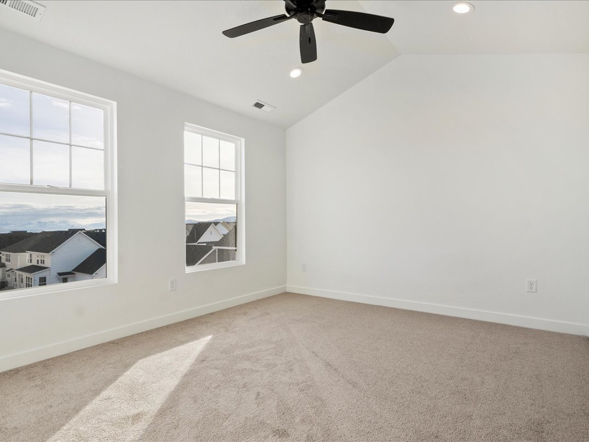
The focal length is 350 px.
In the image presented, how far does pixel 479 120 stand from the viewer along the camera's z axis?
3680mm

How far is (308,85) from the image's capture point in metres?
4.16

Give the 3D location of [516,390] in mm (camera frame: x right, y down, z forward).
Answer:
(1379, 1049, 2143)

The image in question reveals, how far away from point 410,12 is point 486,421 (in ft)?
10.2

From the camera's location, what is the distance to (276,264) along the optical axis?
5.02 meters

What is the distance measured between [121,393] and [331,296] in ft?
10.00

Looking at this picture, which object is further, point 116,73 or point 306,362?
point 116,73

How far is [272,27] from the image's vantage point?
306cm

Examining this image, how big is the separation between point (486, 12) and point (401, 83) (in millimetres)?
1383

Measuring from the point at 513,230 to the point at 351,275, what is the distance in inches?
75.5

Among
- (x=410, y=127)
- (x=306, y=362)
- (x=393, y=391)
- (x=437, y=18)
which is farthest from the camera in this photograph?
(x=410, y=127)

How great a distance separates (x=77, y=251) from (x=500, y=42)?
428 cm

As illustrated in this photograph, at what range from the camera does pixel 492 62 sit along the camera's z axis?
3588 millimetres

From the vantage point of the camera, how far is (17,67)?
8.31ft

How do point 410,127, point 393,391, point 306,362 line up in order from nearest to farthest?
point 393,391
point 306,362
point 410,127

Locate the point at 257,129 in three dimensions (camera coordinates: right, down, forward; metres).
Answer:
(-0.50, -1.25, 4.72)

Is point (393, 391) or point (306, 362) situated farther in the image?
point (306, 362)

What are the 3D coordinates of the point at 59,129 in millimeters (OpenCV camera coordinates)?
(-1934, -753, 2853)

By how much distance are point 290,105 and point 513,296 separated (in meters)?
3.37

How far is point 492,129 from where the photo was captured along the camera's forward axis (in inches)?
142

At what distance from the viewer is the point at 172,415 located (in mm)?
1890

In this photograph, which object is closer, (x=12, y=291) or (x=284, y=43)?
(x=12, y=291)

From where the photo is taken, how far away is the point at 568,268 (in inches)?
128
